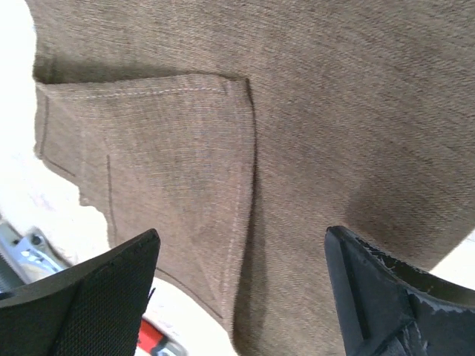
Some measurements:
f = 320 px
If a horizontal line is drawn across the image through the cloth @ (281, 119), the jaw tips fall below it.
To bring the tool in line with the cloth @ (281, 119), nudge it right.
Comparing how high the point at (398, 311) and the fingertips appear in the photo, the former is lower.
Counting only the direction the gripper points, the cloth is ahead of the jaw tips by 46 mm.
